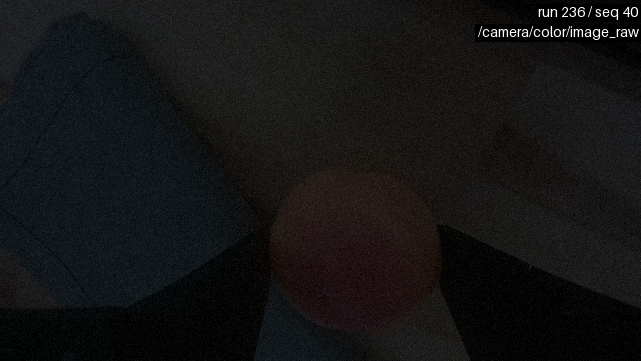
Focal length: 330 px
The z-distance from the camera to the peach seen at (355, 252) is 8.5 centimeters.
